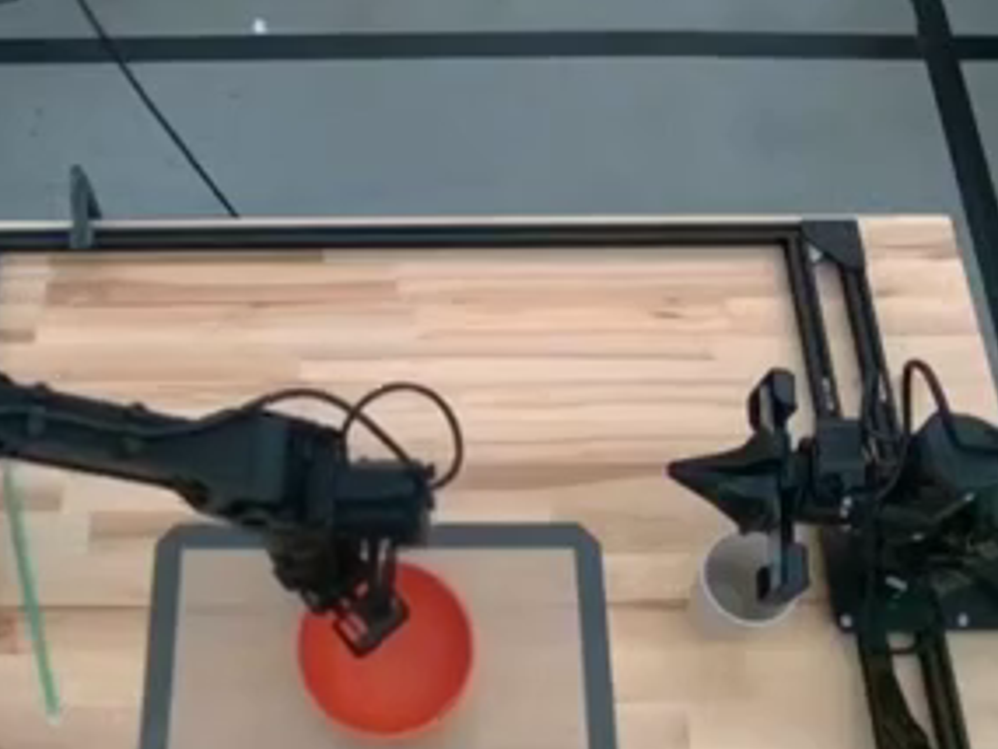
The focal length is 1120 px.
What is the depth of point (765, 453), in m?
0.849
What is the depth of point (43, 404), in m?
0.695
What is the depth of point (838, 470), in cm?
79.1
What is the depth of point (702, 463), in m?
0.859
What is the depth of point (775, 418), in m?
0.889
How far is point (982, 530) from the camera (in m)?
0.829
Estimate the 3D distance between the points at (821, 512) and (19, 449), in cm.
58.2
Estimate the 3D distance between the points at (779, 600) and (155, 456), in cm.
46.9
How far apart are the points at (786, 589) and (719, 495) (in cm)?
9.0
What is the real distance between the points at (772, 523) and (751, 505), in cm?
2.3
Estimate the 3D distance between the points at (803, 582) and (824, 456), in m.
0.092
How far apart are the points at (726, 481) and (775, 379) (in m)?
0.093
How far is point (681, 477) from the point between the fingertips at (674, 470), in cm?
0.8
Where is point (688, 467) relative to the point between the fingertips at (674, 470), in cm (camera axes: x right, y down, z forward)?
1.0, -0.3, -0.3
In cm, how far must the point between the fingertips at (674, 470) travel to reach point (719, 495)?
4.0
